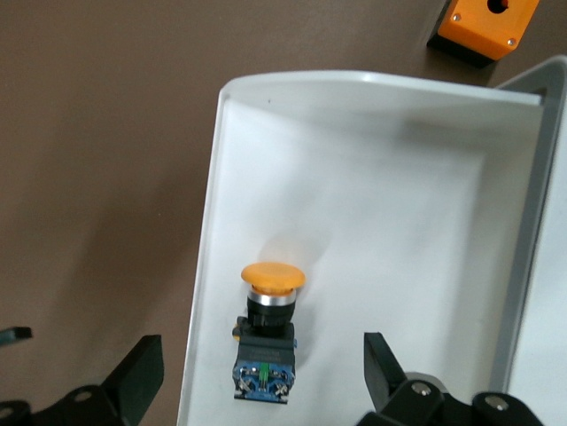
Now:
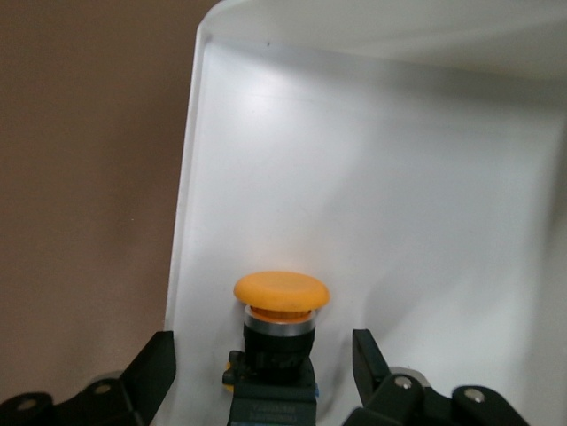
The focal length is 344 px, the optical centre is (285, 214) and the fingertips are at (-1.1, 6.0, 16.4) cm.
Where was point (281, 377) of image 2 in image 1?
[271, 332]
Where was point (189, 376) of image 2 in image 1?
[209, 332]
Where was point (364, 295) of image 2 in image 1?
[332, 281]
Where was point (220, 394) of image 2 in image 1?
[230, 344]
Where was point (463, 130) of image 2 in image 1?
[410, 165]
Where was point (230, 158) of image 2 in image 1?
[241, 182]
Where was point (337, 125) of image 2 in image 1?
[318, 160]
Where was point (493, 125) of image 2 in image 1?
[432, 161]
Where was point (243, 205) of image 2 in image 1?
[249, 215]
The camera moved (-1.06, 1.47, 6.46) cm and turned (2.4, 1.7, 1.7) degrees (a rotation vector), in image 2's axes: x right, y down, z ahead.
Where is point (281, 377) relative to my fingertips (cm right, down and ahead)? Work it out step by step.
In image 1: (271, 332)
Lens distortion: small
Without the rotation = (271, 332) rotated by (-2.4, -1.7, -1.7) degrees = (264, 349)
Shift in y = 349 - 377 = -28 px
Pixels from centre = 349 - 214 = 135 px
Depth = (focal length * move down - pixels from centre * move ahead) / shift = (344 * 1.47 - 135 * 6.46) / (-28) = (505.68 - 872.1) / (-28) = -366.42 / (-28) = 13.1 cm
Right of the camera = (x - centre x) * depth / focal length = (281 - 285) * 13.1 / 344 = -0.2 cm
Down from the camera = (y - centre y) * depth / focal length = (377 - 214) * 13.1 / 344 = 6.2 cm
Offset = (right, down, depth) - fingertips = (-0.2, 6.2, 13.1) - (-1.1, 6.0, 16.4) = (0.9, 0.2, -3.3) cm
Between the fingers? maybe
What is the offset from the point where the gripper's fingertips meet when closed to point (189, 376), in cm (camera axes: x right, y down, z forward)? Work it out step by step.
In image 1: (209, 332)
Lens distortion: small
Without the rotation = (209, 332) rotated by (-2.4, -1.7, -1.7) degrees = (201, 352)
Shift in y = 352 - 376 = -24 px
Pixels from centre = 352 - 214 = 138 px
Depth = (focal length * move down - pixels from centre * move ahead) / shift = (344 * 1.47 - 138 * 6.46) / (-24) = (505.68 - 891.48) / (-24) = -385.8 / (-24) = 16.1 cm
Right of the camera = (x - centre x) * depth / focal length = (189 - 285) * 16.1 / 344 = -4.5 cm
Down from the camera = (y - centre y) * depth / focal length = (376 - 214) * 16.1 / 344 = 7.6 cm
Offset = (right, down, depth) - fingertips = (-4.5, 7.6, 16.1) - (-1.1, 6.0, 16.4) = (-3.4, 1.6, -0.3) cm
Between the fingers? maybe
